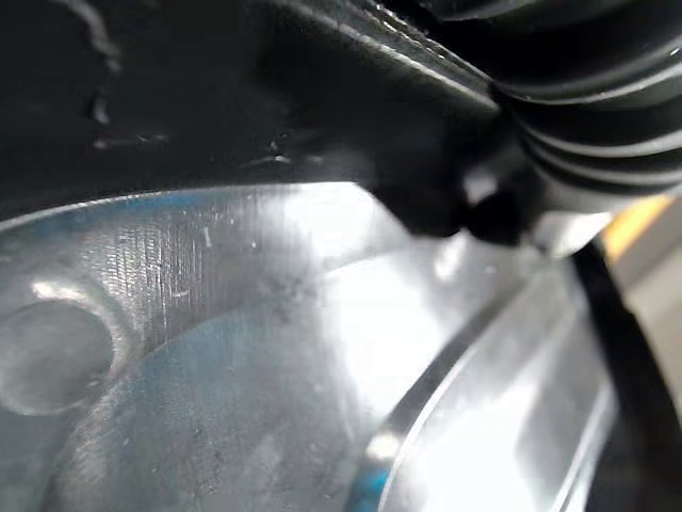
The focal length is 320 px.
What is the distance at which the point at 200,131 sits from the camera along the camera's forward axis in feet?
0.208

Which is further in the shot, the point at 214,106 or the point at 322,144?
the point at 322,144

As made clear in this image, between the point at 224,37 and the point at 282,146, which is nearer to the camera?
the point at 224,37

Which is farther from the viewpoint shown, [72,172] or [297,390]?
[297,390]

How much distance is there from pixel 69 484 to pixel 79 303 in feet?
0.112

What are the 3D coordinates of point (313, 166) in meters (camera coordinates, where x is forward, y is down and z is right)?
(0.086, -0.026, -0.010)

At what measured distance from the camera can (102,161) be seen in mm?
62

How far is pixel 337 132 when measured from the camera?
0.077 m

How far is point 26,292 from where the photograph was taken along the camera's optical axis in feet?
0.199

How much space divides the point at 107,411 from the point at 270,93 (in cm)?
7.2

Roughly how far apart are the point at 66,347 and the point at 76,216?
27 mm

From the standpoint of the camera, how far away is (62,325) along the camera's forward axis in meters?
0.064

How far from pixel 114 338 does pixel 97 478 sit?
0.087 ft

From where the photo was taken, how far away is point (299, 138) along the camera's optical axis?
7.5 cm

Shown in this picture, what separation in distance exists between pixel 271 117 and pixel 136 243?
4.1 cm

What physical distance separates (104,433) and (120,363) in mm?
14

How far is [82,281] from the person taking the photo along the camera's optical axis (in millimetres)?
66

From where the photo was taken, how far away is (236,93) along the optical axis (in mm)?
58

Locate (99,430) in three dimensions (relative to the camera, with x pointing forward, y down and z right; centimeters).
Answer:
(6.5, 3.3, -5.1)

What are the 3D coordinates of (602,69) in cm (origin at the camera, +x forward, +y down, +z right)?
(4.4, -2.6, 3.4)

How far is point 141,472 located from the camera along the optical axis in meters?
0.066
